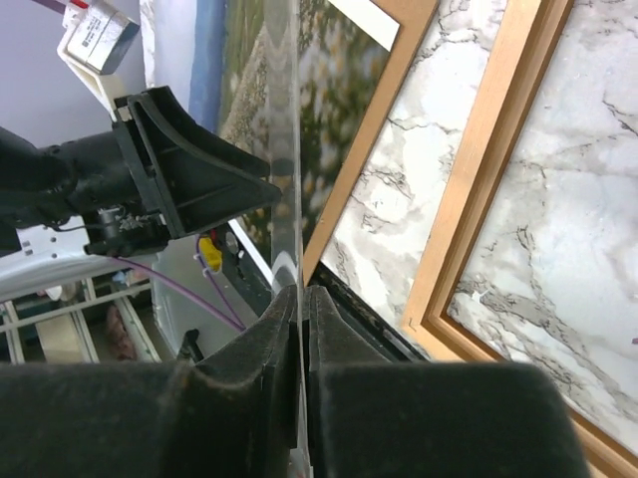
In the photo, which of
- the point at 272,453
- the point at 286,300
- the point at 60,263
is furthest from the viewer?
the point at 60,263

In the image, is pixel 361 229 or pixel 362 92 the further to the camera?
pixel 361 229

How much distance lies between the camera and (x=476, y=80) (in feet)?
0.687

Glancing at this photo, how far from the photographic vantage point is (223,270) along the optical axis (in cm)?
55.8

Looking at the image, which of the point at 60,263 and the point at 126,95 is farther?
the point at 60,263

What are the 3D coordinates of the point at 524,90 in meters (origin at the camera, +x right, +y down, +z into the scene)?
(0.097, -0.072, 0.184)

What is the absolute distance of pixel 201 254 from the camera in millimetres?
612

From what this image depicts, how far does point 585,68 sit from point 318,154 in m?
0.193

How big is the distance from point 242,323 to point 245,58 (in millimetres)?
342

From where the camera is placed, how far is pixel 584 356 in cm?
20.0

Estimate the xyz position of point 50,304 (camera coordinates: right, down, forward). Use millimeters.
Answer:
(-1557, 362, 2221)

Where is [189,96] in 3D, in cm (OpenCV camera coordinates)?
(-16.8, -18.5, 49.7)

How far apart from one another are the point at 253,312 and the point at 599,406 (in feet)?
1.277

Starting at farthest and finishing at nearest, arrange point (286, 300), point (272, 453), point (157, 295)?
point (157, 295) → point (286, 300) → point (272, 453)

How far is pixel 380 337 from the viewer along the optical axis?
1.088 ft

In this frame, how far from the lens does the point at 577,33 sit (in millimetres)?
169

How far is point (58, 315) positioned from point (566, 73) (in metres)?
2.676

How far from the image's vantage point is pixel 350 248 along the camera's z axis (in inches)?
12.94

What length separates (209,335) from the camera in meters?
0.686

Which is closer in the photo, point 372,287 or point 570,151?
point 570,151

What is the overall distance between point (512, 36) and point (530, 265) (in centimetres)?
11.5

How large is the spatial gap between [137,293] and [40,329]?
536mm

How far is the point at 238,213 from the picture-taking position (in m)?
0.305
